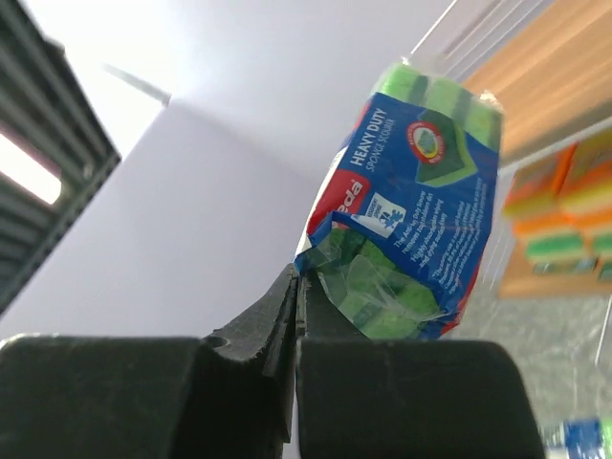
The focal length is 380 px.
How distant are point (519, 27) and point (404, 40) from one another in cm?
14.7

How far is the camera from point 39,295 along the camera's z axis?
738 millimetres

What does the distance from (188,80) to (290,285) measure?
0.81m

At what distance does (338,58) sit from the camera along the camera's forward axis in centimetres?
56.7

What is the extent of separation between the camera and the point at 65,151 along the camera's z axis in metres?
2.92

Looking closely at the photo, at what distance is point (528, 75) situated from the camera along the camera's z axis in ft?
0.95

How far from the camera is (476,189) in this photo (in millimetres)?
145

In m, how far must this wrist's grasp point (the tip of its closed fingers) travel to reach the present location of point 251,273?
0.72

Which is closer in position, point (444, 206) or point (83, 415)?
point (83, 415)

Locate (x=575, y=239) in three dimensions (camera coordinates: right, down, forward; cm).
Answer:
(23.8, 1.1, 33.9)

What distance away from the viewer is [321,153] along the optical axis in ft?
2.66

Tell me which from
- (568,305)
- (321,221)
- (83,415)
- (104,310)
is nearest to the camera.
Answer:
(83,415)

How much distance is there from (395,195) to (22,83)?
306.0 cm

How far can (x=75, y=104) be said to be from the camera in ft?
9.04

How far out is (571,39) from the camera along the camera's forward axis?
10.15 inches

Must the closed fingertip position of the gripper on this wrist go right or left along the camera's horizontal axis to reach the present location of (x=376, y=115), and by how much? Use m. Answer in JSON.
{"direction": "right", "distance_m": 0.030}

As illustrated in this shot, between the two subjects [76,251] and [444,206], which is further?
[76,251]

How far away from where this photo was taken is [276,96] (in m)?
0.71

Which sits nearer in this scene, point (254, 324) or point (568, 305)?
point (254, 324)

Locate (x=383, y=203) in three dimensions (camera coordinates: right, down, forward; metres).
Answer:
(0.025, -0.009, 0.132)

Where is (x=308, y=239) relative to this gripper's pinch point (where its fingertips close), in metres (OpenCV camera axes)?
(0.004, -0.014, -0.022)

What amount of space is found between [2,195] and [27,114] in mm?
655

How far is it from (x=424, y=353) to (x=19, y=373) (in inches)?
1.38

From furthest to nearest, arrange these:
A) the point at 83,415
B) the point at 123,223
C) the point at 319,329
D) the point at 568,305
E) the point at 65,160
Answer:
the point at 65,160, the point at 123,223, the point at 568,305, the point at 319,329, the point at 83,415

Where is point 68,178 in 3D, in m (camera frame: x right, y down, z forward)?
(-2.026, -0.407, 3.077)

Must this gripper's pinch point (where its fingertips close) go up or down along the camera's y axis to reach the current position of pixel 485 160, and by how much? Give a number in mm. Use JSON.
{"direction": "up", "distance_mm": 46}

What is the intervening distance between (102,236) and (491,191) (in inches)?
32.58
